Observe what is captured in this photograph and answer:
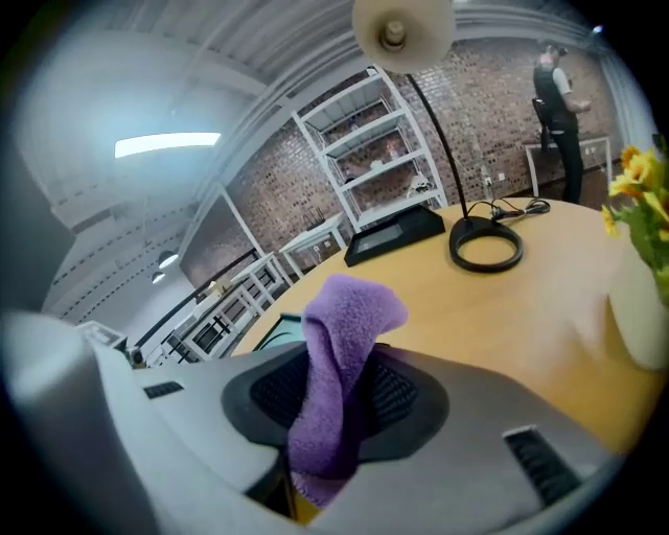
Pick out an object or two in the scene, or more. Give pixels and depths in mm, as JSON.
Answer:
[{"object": "purple cloth", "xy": [340, 344], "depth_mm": 75}]

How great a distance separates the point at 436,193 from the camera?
1325 millimetres

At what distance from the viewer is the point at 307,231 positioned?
214.5cm

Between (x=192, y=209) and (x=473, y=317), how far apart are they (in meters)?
5.12

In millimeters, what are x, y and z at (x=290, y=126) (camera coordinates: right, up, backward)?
(-696, 2079, -1878)

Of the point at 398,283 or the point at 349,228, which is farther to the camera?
the point at 349,228

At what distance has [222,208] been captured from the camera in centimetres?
298.9

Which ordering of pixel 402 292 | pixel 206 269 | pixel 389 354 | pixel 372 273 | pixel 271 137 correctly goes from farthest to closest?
pixel 206 269, pixel 271 137, pixel 372 273, pixel 402 292, pixel 389 354

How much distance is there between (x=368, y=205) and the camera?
7.141 feet

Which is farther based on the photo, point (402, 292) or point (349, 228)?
point (349, 228)

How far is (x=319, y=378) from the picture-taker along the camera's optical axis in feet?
0.24

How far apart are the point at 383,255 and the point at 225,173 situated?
11.812ft

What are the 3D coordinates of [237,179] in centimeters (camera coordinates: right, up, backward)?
(-192.2, 167.7, -257.0)

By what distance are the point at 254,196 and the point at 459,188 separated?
3.21 metres

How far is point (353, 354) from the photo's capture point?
0.07 m

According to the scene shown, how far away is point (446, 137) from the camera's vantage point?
55.30 inches

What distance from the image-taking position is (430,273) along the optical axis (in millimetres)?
280

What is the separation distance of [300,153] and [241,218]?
1804mm
